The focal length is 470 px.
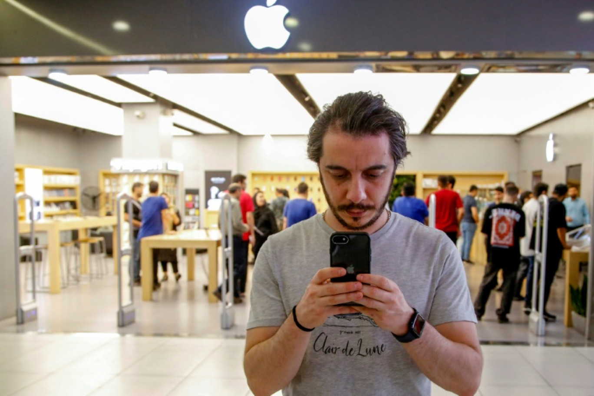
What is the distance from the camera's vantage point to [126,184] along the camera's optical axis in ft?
32.1

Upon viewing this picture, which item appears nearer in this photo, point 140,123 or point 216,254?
point 216,254

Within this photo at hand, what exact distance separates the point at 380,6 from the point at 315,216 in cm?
326

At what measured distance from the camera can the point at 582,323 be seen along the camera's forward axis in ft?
15.5

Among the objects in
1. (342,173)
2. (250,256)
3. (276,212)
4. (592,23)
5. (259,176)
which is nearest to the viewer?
(342,173)

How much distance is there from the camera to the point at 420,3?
156 inches

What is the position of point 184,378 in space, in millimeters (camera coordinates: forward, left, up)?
(3545, 845, -1359)

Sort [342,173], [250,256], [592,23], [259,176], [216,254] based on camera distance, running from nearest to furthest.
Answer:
[342,173] < [592,23] < [216,254] < [250,256] < [259,176]

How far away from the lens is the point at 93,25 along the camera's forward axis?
4.27 m

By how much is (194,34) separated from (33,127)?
10046 mm

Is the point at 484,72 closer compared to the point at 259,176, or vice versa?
the point at 484,72

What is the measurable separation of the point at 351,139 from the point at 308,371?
1.80ft

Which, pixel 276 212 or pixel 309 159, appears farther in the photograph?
pixel 276 212

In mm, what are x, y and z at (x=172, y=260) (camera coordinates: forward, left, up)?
(7344, 1941, -972)

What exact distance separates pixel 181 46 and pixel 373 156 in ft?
11.8

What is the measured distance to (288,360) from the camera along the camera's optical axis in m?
1.04

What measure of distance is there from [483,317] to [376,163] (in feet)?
16.3

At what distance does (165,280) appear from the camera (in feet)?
25.9

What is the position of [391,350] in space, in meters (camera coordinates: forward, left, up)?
(1.08, -0.22, -0.35)

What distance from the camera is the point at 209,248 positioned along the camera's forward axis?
20.5 feet

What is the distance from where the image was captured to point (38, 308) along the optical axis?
231 inches

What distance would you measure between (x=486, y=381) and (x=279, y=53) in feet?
10.2

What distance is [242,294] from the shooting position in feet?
21.8
